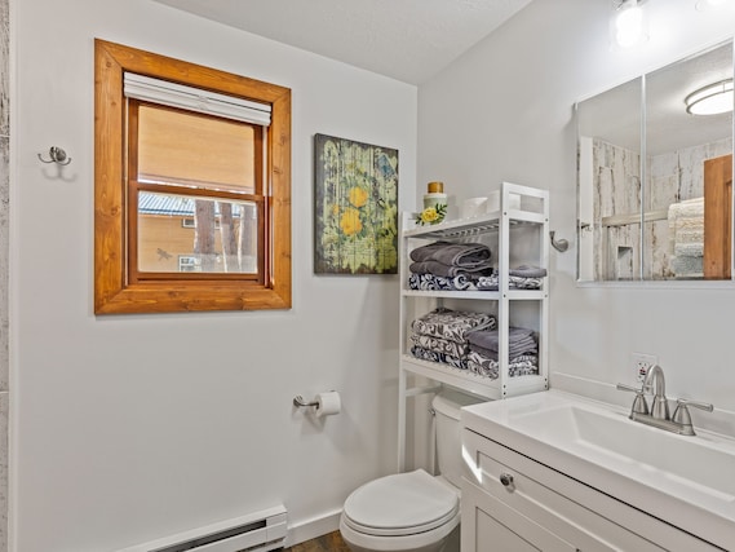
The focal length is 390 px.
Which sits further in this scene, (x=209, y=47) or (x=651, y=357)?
(x=209, y=47)

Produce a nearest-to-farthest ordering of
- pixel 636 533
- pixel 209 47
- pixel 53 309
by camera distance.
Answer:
pixel 636 533 < pixel 53 309 < pixel 209 47

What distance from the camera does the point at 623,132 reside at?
1.32 metres

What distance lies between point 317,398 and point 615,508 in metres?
1.32

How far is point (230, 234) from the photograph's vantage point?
185 centimetres

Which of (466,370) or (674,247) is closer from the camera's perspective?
(674,247)

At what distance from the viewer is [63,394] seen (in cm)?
144

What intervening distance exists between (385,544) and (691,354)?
1.14 metres

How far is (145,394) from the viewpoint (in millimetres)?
1585

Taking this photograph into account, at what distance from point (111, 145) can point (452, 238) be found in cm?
157

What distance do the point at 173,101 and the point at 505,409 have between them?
5.85 feet

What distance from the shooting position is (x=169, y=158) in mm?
1717

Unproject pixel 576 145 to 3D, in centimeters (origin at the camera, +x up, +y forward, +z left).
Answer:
(48, 147, -77)

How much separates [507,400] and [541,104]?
1168mm

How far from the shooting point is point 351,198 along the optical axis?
2.06 m

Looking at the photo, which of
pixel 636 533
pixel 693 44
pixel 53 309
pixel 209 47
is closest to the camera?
pixel 636 533

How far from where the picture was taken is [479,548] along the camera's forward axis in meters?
1.23

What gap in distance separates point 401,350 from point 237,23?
1.71 metres

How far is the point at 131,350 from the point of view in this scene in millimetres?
1563

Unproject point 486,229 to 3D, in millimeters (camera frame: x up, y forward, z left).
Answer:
(211, 1795, -535)

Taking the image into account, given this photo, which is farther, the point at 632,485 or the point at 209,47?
the point at 209,47

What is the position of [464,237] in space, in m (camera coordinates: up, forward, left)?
(0.19, 1.96, -0.48)

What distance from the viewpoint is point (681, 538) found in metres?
0.77
